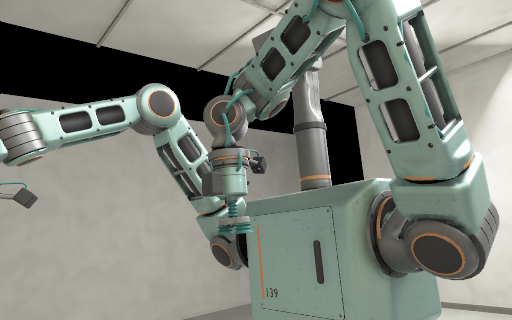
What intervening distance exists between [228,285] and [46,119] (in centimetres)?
635.7

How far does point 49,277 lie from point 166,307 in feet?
5.796

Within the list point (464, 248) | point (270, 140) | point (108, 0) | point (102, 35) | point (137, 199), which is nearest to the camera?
point (464, 248)

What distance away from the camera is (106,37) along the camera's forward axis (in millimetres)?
3714

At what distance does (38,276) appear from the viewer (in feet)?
15.809

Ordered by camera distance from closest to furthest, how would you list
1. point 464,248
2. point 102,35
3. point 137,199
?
point 464,248
point 102,35
point 137,199

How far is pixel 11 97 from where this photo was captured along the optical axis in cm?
502.9

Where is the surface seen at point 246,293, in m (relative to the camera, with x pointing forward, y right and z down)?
(6.774, -0.173, 2.429)

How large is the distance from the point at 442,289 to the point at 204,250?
3722 millimetres

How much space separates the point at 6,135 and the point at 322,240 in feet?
1.759

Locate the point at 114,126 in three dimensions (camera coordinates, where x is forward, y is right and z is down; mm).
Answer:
(712, -270, -64)

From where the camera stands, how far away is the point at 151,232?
19.296ft

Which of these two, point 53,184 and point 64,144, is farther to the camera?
point 53,184

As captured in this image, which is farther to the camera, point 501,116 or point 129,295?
point 129,295

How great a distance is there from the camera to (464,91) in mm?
5224

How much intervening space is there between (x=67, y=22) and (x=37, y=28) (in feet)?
1.044

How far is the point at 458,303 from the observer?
16.796 feet

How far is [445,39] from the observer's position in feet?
14.487

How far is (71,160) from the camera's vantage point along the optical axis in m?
5.348

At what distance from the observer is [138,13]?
11.210ft

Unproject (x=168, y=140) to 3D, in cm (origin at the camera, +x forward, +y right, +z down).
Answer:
(78.0, -18.3, -4.1)

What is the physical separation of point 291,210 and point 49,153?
5399 millimetres

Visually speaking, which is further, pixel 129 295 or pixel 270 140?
pixel 270 140
